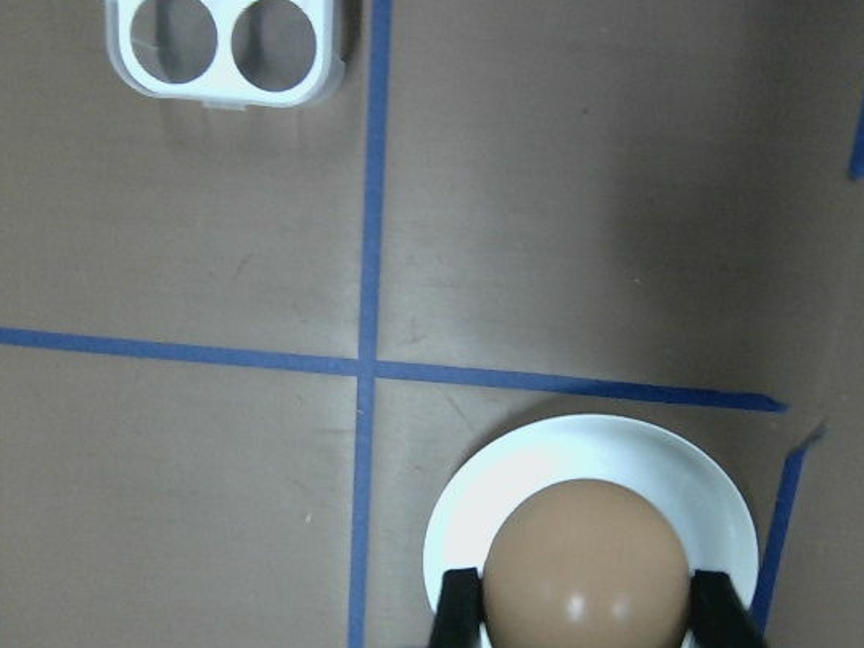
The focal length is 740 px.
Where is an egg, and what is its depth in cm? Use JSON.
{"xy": [588, 590], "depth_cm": 13.5}
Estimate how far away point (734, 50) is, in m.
0.349
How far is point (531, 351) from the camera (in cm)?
39.6
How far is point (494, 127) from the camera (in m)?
0.366
